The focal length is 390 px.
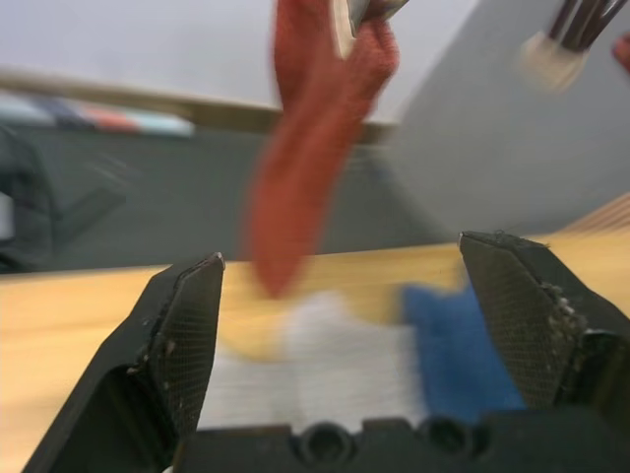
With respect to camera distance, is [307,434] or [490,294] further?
[490,294]

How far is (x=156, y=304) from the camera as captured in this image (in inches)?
2.82

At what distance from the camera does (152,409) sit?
0.065m

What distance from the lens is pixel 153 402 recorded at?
0.210ft

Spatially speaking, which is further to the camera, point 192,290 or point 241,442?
point 192,290

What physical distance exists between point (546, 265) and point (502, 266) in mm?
10

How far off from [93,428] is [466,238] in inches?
3.64

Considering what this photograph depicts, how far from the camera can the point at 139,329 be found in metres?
0.066

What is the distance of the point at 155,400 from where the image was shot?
0.064m

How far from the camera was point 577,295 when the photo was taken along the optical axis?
66 mm

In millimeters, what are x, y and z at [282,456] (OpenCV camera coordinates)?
(-4, 30, 52)

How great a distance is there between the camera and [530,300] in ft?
0.237

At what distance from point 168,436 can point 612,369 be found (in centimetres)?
7.5

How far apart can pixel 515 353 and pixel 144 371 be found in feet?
0.235

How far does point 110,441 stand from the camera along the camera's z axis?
0.197 ft

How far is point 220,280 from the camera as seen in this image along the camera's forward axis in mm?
105

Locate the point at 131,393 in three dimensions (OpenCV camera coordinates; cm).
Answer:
(-3.0, 2.6, 6.2)

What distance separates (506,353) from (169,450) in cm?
7.1

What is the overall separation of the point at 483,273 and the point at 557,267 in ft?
0.072

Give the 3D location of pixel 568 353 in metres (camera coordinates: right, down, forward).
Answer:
(0.042, 0.020, 0.063)
